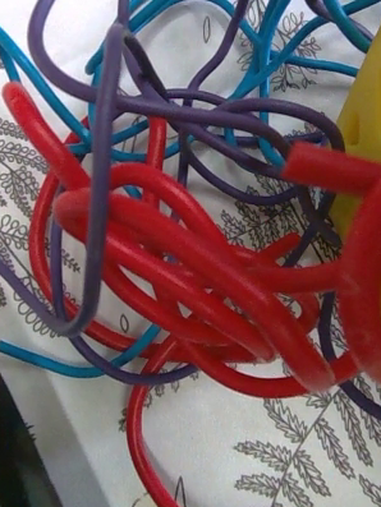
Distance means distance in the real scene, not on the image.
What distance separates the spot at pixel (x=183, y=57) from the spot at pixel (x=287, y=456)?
7.9 cm
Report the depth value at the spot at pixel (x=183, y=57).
9.9 cm
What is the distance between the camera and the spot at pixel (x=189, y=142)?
9.4 cm
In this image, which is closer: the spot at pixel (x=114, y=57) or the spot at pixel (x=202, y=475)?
the spot at pixel (x=114, y=57)
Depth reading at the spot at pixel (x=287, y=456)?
9.6 cm
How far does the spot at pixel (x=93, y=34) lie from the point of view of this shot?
9.8 cm
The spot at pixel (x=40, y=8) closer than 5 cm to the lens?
no
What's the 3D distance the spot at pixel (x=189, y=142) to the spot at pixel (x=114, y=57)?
3.6 cm
